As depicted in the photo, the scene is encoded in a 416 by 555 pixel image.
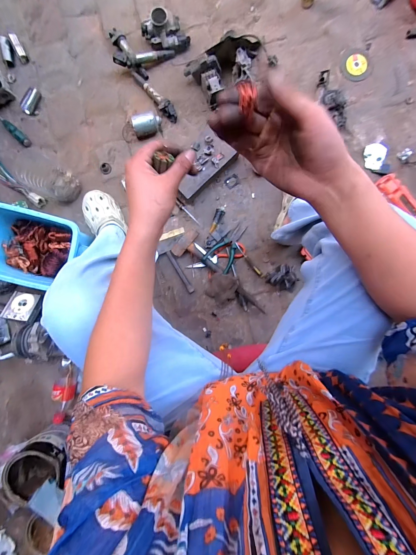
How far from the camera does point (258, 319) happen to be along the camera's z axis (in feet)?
2.609

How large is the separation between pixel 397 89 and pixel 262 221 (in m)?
0.585

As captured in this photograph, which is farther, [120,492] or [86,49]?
[86,49]

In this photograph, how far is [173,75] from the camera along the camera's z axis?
0.757m

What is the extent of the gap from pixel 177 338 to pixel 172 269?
0.377 meters

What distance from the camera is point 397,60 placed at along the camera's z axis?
2.474ft

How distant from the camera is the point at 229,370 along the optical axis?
0.495m

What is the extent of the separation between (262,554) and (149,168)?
0.358 metres

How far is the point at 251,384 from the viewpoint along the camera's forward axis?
389mm

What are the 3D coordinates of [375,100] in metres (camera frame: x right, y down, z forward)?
(0.529, -0.559, 0.755)

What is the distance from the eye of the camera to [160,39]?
0.728m

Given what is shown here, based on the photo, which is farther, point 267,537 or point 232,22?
point 232,22

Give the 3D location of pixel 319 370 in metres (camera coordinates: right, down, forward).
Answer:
(0.185, 0.154, 0.398)

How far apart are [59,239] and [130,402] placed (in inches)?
22.98

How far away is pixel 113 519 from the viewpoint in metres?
0.183

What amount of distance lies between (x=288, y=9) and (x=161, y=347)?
107.4cm

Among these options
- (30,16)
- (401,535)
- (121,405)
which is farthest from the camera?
(30,16)

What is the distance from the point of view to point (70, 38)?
747 mm

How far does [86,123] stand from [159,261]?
49.2cm

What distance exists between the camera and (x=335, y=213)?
26.3 centimetres

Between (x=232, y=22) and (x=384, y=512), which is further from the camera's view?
(x=232, y=22)

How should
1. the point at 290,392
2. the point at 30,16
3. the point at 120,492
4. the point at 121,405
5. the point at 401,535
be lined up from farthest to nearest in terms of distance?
the point at 30,16, the point at 290,392, the point at 121,405, the point at 120,492, the point at 401,535

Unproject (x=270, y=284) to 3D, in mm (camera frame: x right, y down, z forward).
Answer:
(204, 23, 777)
